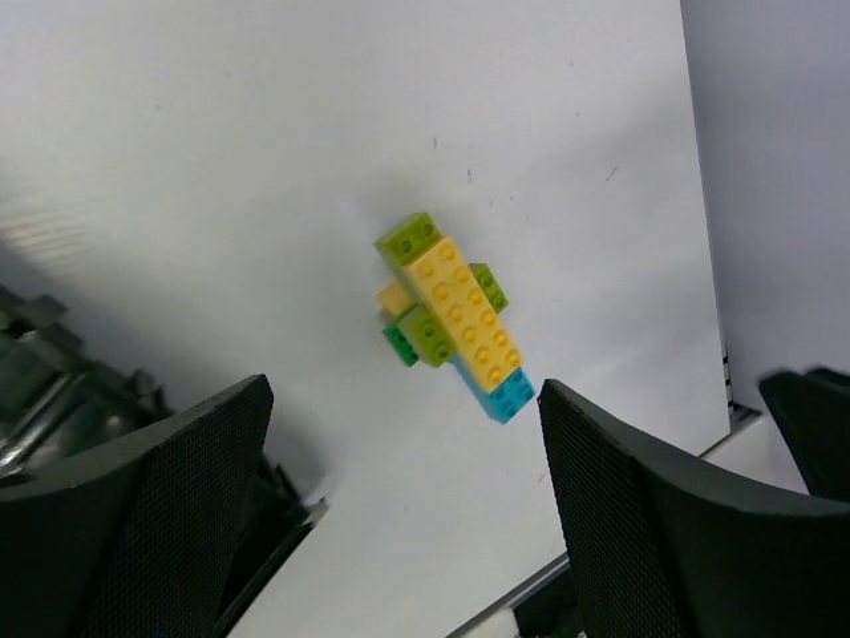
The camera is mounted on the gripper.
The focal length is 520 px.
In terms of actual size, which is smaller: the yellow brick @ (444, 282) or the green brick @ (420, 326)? the green brick
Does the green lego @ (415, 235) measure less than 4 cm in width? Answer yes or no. yes
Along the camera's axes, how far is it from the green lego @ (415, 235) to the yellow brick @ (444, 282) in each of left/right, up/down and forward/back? 1.6 cm right; 2.5 cm down; 0.3 cm forward
